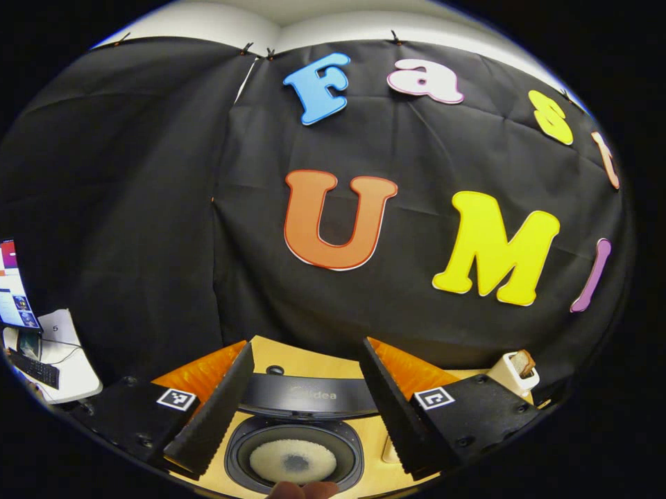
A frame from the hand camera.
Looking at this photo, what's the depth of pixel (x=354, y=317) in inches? ~23.6 inches
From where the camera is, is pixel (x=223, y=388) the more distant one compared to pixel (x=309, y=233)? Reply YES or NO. NO
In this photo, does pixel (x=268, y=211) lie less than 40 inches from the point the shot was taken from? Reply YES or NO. YES
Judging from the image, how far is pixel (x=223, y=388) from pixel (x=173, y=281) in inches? ~29.5 inches
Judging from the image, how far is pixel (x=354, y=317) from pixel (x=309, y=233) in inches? ~11.9 inches
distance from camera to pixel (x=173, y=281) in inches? ~24.4 inches
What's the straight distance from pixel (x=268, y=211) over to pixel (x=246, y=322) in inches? ~19.9 inches
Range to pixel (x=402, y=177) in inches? ~20.2 inches
